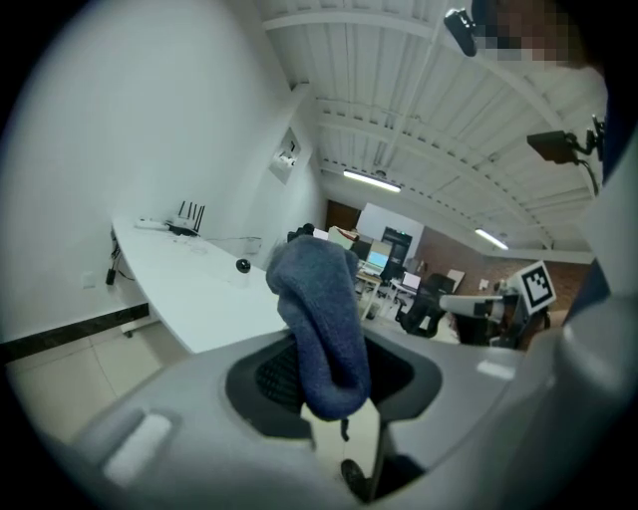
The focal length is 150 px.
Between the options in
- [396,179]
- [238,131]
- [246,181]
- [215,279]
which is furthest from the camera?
[396,179]

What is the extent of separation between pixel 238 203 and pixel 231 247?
460mm

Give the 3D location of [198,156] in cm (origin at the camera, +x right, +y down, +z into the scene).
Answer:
(-97.5, -74.7, 83.5)

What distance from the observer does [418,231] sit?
3688mm

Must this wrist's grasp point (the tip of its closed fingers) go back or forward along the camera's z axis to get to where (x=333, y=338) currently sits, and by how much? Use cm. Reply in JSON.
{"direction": "back", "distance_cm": 2.8}

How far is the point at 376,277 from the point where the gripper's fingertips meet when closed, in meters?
2.377

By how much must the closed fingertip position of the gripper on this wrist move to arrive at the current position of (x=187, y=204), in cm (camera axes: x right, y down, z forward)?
(-110.6, -44.3, 81.3)

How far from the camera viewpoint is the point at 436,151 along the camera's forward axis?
1.602 m

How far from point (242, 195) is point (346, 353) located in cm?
169.9

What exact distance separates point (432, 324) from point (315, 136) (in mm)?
3070

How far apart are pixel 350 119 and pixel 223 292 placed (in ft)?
8.396

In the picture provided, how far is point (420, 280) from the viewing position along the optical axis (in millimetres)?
2422

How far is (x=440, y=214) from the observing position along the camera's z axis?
10.720ft

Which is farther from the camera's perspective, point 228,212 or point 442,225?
point 442,225

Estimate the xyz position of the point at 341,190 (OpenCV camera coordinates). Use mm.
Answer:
(422, -1627, 3719)

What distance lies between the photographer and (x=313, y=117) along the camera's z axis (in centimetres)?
169.4

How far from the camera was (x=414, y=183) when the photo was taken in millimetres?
2777

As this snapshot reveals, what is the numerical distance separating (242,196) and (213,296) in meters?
1.311

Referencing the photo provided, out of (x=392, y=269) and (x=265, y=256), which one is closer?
(x=265, y=256)

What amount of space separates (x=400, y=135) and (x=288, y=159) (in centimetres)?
158.7

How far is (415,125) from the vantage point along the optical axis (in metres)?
1.399

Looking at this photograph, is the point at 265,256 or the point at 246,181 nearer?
the point at 246,181

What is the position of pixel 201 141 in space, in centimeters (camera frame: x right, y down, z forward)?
(-93.9, -85.1, 79.1)

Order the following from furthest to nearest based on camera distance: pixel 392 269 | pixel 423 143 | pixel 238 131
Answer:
pixel 392 269, pixel 423 143, pixel 238 131

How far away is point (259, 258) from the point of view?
198.7 centimetres

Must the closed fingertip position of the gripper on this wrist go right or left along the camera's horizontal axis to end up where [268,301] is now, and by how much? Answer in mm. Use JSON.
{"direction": "left", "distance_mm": 220}

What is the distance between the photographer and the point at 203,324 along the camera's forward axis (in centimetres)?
28.8
